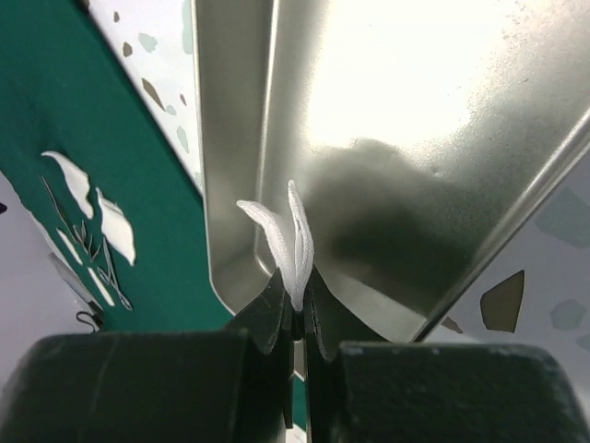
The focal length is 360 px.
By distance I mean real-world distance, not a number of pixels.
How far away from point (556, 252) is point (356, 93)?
0.219ft

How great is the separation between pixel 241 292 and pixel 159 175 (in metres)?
0.090

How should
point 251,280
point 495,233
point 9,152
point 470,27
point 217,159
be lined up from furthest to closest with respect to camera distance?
1. point 9,152
2. point 251,280
3. point 217,159
4. point 495,233
5. point 470,27

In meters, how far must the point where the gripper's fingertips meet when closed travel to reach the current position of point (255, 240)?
0.037

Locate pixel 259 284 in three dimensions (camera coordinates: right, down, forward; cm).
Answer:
(-2.1, 2.8, 17.9)

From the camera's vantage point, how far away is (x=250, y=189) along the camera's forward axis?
0.495 feet

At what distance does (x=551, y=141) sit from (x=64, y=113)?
11.85 inches

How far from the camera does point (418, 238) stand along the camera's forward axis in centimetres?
11.4

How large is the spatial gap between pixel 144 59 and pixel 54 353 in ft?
0.550

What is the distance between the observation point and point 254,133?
0.436 feet

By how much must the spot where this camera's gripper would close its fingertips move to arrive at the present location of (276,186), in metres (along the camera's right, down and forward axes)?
(-0.009, -0.034, -0.004)

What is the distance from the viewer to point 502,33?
0.074 metres

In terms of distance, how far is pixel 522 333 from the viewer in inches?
4.27

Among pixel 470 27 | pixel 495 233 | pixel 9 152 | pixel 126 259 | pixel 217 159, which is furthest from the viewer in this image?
pixel 9 152

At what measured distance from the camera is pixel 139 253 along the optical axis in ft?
1.073

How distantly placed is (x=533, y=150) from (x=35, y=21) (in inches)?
10.71

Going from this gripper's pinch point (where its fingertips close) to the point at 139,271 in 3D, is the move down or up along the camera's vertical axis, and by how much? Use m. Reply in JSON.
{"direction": "down", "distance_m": 0.026}

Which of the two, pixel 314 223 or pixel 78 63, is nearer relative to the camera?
pixel 314 223

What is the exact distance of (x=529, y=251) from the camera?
0.094 meters

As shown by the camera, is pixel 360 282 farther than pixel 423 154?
Yes

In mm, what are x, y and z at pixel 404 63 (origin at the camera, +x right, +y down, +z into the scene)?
(25, -41, 90)

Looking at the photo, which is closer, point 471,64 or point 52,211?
point 471,64

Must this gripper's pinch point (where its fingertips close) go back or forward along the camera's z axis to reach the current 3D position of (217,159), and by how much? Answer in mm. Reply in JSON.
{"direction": "back", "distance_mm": 19}

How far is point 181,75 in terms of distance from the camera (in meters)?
0.153

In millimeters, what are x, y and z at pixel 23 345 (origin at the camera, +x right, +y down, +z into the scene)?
(-667, 283, 856)

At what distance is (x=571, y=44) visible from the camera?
0.223ft

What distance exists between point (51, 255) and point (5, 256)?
8.4 cm
